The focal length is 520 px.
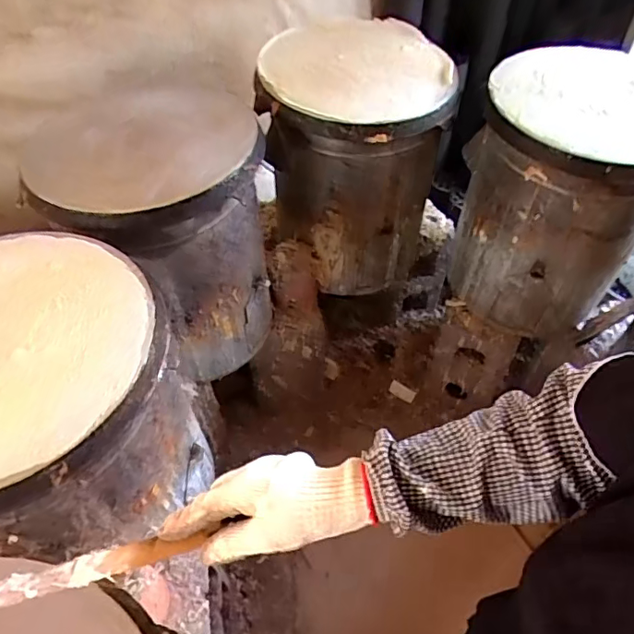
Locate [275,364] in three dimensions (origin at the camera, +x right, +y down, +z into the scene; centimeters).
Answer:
(-10.6, 12.0, 132.1)

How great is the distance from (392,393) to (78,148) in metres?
1.091

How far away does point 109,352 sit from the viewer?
0.618 metres

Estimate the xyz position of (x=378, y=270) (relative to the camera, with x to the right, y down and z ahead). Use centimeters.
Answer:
(15.1, -11.3, 126.9)

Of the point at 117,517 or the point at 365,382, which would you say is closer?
the point at 117,517

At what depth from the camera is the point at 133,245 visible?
0.820 m

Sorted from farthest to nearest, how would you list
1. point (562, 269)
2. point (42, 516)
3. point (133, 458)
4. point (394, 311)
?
point (394, 311) → point (562, 269) → point (133, 458) → point (42, 516)

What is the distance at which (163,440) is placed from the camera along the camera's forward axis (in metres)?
0.727

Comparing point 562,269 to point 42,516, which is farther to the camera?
point 562,269

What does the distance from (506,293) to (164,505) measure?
83.8 centimetres

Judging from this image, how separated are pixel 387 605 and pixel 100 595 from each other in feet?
3.447

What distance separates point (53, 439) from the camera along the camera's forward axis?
1.802 feet

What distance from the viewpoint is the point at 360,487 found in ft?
1.322

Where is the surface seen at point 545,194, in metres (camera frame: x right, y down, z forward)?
(0.432, -0.232, 0.982)

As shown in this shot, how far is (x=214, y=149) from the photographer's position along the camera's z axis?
2.929 ft

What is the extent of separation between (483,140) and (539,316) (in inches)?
16.24

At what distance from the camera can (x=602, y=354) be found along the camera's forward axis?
4.067 ft

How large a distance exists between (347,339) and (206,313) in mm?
713

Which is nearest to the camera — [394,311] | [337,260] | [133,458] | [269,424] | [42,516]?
[42,516]

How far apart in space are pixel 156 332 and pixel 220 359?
478mm

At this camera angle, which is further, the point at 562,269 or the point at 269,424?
the point at 269,424

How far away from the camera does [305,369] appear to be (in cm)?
136.1

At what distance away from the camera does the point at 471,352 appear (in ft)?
4.413
